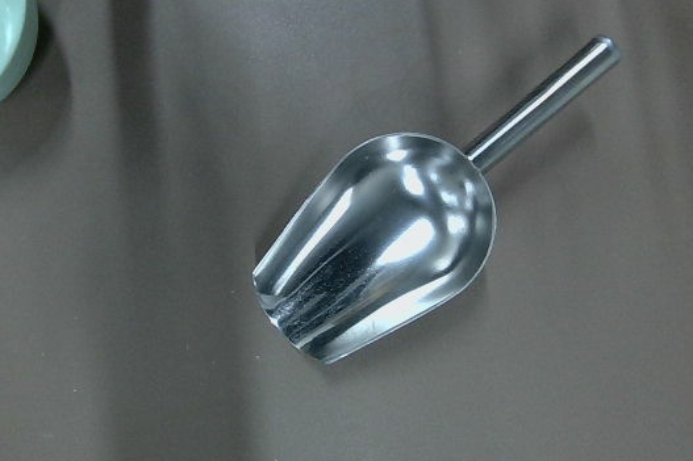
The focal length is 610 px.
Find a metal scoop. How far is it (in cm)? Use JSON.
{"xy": [391, 238], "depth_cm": 34.3}
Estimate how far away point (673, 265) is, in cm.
36.0
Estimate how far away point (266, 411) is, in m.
0.367
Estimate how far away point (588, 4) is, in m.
0.369
